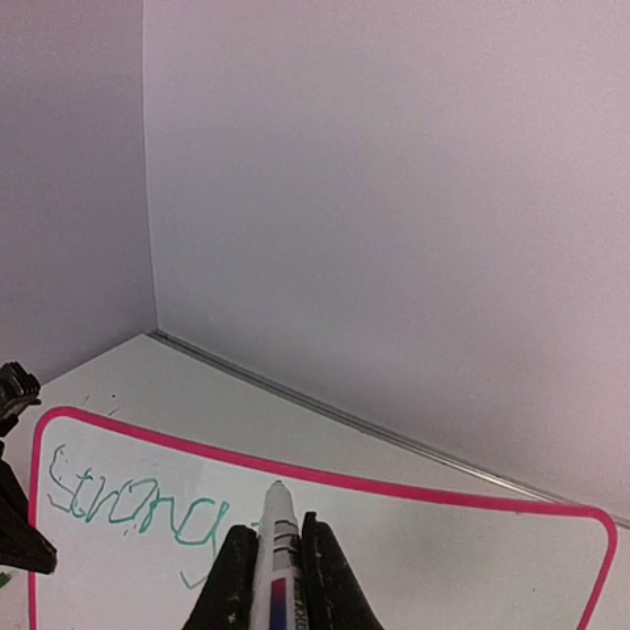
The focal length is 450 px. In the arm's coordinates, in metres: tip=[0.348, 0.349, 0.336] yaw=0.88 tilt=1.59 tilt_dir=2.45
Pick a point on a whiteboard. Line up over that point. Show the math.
Whiteboard: at (444, 565)
Going straight down, the gripper lands at: (286, 542)
Error right in the image ≈ 0.094 m
Error up in the image ≈ 0.070 m, after correcting for the viewing angle (in raw pixels, the point is below the landing spot)
Image right, in the arm's axes = (cos(yaw), sin(yaw)) = (cos(0.88), sin(0.88)) = (0.637, 0.771)
Image up, in the arm's axes = (-sin(yaw), cos(yaw)) = (-0.771, 0.637)
Move = error right * image right + error up * image up = 0.094 * (0.637, 0.771) + 0.070 * (-0.771, 0.637) = (0.006, 0.117) m
New position = tip + move = (0.348, 0.349) + (0.006, 0.117) = (0.354, 0.466) m
Distance to move = sqrt(0.006^2 + 0.117^2) = 0.117 m
Already lined up (within 0.02 m)? 0.117 >= 0.02, so no
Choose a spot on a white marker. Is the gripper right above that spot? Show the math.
White marker: at (276, 558)
Going straight down, the gripper lands at: (286, 542)
Error right in the image ≈ -0.003 m
Error up in the image ≈ -0.014 m
Image right, in the arm's axes = (cos(yaw), sin(yaw)) = (cos(0.88), sin(0.88)) = (0.637, 0.771)
Image up, in the arm's axes = (-sin(yaw), cos(yaw)) = (-0.771, 0.637)
Move = error right * image right + error up * image up = -0.003 * (0.637, 0.771) + (-0.014) * (-0.771, 0.637) = (0.009, -0.011) m
New position = tip + move = (0.348, 0.349) + (0.009, -0.011) = (0.357, 0.338) m
Distance to move = sqrt(0.009^2 + (-0.011)^2) = 0.014 m
Lined up (within 0.02 m)? 0.014 < 0.02, so yes
